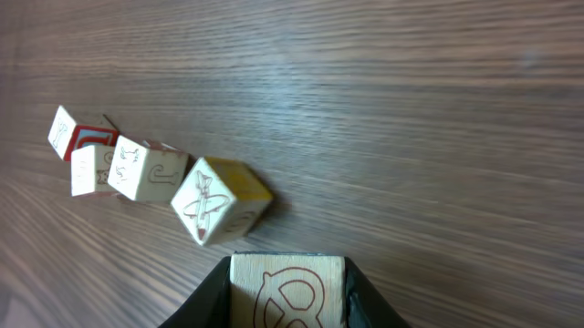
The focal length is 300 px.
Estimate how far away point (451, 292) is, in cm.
10.9
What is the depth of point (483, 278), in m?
0.104
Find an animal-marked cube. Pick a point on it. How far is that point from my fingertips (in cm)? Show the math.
Where the fingertips would meet: at (288, 272), depth ≈ 9.5 cm
Animal-marked cube: at (222, 199), depth ≈ 12.8 cm
Forward = object depth - fingertip depth = 12.8 - 9.5 = 3.3 cm
Right of the fingertips ≈ -2.9 cm
Down from the fingertips ≈ -2.0 cm
Straight-line distance = √(forward² + right² + down²) = √(3.3² + (-2.9)² + (-2.0)²) = 4.8 cm
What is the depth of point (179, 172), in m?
0.178
